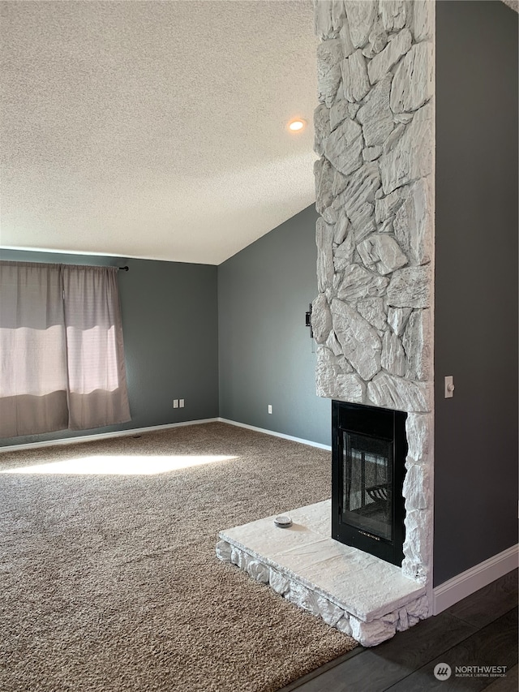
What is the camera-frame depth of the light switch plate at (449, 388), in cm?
240.6
